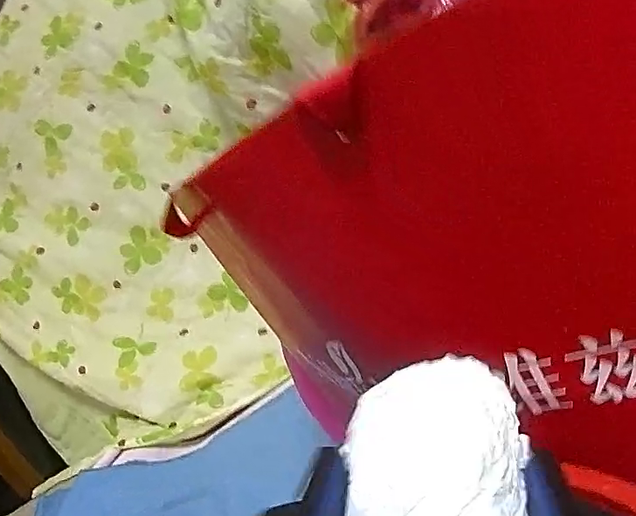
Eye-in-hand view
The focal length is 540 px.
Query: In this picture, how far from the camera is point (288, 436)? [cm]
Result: 69.7 centimeters
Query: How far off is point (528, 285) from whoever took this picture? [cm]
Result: 18.7 centimeters
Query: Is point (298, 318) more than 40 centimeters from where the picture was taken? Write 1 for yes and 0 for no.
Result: 0
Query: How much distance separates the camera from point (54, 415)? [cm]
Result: 123.0 centimeters
